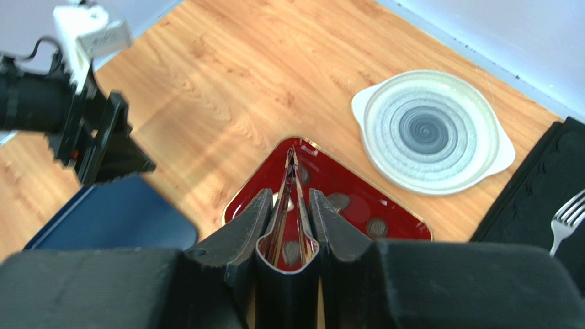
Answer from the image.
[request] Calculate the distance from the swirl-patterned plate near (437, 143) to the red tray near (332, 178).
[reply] roughly 15.7 centimeters
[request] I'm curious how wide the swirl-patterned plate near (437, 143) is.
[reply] roughly 18.9 centimeters
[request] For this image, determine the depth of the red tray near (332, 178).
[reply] roughly 41.2 centimeters
